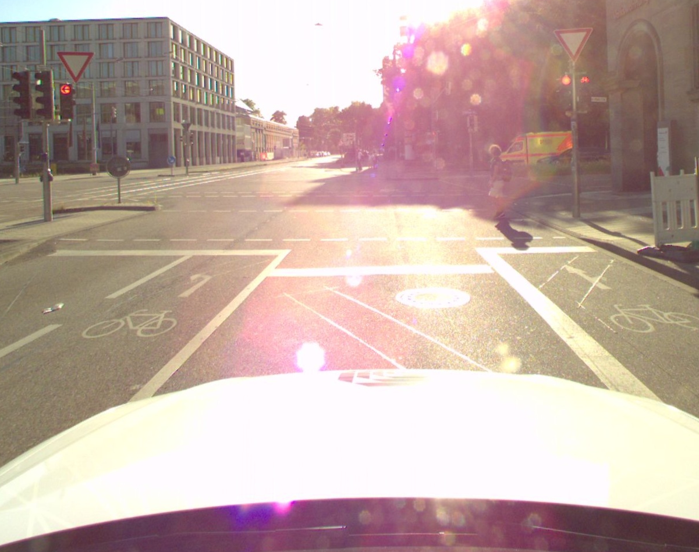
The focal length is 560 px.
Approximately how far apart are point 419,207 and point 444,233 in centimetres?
509

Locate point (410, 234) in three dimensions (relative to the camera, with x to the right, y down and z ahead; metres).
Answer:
(1.18, -0.81, 10.88)

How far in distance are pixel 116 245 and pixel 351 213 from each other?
20.0ft

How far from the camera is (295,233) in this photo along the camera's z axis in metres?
11.4

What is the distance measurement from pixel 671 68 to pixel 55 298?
1428 cm

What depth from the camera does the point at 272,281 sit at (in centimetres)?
719

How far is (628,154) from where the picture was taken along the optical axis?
16742 millimetres

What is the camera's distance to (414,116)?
4793cm

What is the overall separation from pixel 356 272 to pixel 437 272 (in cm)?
105

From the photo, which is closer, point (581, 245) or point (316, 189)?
point (581, 245)

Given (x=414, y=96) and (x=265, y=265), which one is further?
(x=414, y=96)

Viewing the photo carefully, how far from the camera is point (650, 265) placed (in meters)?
7.31

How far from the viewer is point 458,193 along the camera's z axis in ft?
67.9

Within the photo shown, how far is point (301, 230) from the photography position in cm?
1174

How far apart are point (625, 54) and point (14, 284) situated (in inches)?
652

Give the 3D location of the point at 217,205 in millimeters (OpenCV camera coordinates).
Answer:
(-4121, -2250, 17959)

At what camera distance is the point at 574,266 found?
298 inches

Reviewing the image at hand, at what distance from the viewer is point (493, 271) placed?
7.47m

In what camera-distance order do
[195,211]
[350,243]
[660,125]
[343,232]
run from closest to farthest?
[350,243] < [343,232] < [660,125] < [195,211]

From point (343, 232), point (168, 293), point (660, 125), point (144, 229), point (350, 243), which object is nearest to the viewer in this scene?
point (168, 293)

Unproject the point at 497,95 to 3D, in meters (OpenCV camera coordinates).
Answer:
(12.25, -14.52, 43.94)

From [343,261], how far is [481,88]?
40.2m
